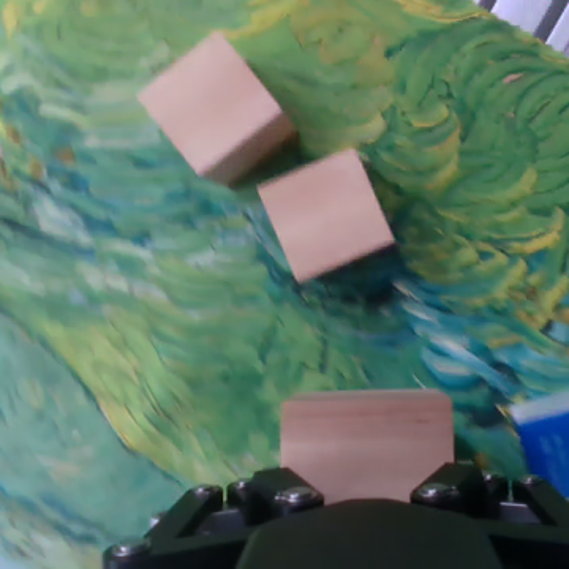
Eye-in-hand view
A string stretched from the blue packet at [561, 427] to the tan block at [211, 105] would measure 26.9 cm.
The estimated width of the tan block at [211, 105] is 6.1 cm.
